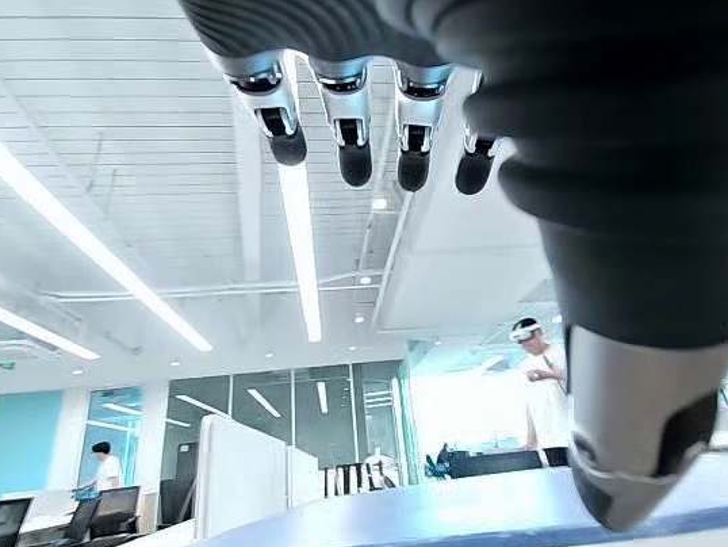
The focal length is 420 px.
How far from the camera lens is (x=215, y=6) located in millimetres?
87

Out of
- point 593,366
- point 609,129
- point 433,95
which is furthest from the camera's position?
point 433,95

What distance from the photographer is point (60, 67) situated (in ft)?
7.260

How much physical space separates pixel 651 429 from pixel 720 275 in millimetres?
33

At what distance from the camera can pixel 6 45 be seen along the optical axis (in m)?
2.102

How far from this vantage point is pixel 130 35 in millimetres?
2066

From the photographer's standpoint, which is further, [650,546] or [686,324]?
[650,546]

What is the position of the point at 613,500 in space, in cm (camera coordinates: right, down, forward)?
(5.2, 4.7, 8.7)

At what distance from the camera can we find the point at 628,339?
7.1 centimetres

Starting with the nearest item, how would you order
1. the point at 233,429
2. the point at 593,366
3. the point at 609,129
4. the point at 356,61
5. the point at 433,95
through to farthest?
1. the point at 609,129
2. the point at 593,366
3. the point at 356,61
4. the point at 433,95
5. the point at 233,429

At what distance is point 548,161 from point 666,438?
2.15 inches

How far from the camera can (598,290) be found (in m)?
0.069

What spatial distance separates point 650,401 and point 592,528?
0.317ft

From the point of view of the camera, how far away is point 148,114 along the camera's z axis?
247.2 cm

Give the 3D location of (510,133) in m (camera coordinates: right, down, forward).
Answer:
(0.022, -0.021, 0.063)

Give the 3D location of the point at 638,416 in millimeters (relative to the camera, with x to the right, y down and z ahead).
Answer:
(50, 26, 75)

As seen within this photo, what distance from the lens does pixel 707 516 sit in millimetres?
139

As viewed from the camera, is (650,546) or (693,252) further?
(650,546)

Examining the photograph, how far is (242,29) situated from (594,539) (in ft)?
0.591

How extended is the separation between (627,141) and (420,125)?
0.120m

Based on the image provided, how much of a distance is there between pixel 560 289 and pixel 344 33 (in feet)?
0.239

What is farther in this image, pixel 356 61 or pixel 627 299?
pixel 356 61

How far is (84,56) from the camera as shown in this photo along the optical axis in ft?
7.080
